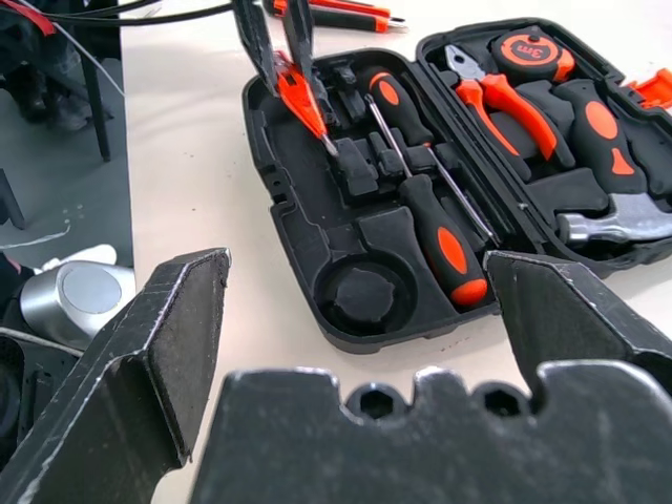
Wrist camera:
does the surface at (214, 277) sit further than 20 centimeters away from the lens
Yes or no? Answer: no
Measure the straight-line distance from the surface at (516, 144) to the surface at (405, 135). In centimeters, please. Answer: Looks like 7.9 centimeters.
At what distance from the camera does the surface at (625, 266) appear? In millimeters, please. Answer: Around 234 millimeters.
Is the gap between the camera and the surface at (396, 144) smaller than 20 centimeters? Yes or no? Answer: no
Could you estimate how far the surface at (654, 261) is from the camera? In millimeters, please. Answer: 246 millimeters or so.
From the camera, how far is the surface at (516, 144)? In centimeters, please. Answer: Around 30.1 centimeters.
